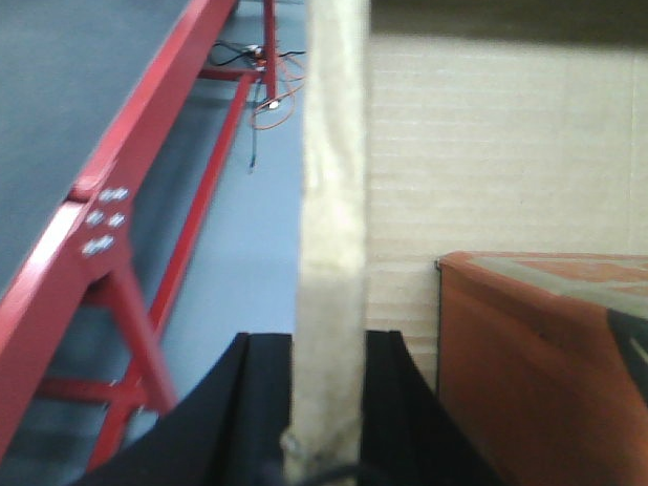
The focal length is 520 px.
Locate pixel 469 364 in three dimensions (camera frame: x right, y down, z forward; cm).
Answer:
(6.6, 5.5, 24.3)

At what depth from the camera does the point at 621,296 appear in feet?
0.534

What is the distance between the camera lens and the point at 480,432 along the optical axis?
9.79 inches

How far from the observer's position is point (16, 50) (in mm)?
834

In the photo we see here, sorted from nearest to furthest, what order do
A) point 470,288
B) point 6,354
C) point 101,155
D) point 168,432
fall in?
point 168,432 < point 470,288 < point 6,354 < point 101,155

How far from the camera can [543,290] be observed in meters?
0.191

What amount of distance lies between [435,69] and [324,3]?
18.7cm

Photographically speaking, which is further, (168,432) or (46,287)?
(46,287)

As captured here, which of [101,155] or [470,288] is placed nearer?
[470,288]

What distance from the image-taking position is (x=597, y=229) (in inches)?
10.36

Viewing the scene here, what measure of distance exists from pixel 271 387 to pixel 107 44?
949 millimetres

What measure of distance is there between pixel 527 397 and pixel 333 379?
159mm

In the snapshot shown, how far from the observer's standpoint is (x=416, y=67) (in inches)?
9.98

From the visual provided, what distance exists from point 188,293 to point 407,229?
899mm

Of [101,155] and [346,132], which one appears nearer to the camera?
[346,132]

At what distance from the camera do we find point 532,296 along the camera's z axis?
19.3cm

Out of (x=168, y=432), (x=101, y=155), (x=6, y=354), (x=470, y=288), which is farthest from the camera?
(x=101, y=155)

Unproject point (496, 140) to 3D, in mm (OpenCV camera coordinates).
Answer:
(85, -51, 257)

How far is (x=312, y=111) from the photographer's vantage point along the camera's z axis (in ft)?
0.270

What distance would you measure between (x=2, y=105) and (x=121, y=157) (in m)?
0.200

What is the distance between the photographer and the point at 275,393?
0.305 feet

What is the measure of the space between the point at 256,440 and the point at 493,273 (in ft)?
0.524

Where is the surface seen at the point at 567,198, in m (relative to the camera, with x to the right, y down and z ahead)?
(0.121, -0.022, 0.261)
